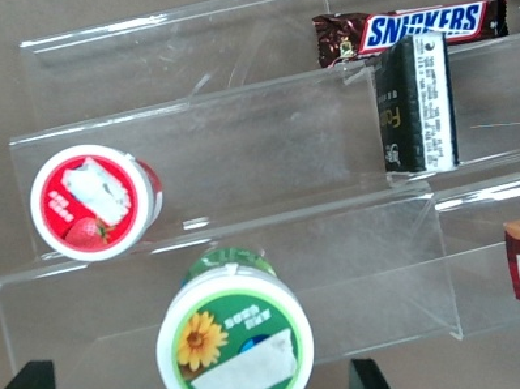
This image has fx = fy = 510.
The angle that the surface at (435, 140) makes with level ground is 1°.
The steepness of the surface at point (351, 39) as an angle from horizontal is 23°.
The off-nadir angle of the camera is 5°.
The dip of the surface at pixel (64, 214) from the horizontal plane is 1°.
